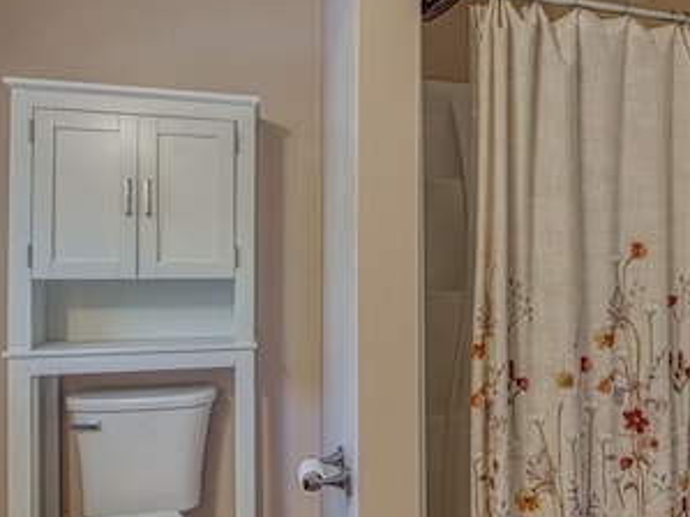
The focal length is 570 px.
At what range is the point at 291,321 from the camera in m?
2.15

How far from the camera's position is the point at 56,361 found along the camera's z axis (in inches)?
72.5

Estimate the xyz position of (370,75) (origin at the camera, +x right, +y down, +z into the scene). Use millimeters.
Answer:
(61, -361, 1131)

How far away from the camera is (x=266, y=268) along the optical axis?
2150mm

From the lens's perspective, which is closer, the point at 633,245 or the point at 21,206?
the point at 633,245

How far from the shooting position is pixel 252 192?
1.93 metres

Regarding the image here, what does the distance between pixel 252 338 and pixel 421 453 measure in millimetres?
919

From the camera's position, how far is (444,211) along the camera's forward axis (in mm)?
1716

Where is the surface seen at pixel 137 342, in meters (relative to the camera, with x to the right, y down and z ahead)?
(-0.65, 0.27, 1.98)

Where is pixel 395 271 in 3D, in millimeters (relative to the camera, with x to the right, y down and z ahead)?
(111, 25, 1130)

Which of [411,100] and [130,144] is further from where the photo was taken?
[130,144]

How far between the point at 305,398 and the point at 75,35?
4.81 ft

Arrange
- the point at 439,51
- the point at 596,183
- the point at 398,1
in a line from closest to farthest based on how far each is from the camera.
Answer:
the point at 398,1
the point at 596,183
the point at 439,51

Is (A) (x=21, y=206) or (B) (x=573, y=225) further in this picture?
(A) (x=21, y=206)

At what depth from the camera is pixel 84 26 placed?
2.09 meters

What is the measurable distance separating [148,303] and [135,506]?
0.66 m

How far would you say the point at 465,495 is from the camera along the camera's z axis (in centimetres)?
149

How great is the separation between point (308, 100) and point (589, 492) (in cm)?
160

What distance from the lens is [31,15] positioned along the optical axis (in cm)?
207

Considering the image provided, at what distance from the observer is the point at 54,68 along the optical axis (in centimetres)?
207

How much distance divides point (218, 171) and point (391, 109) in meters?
0.93

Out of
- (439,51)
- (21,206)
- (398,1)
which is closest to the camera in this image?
(398,1)
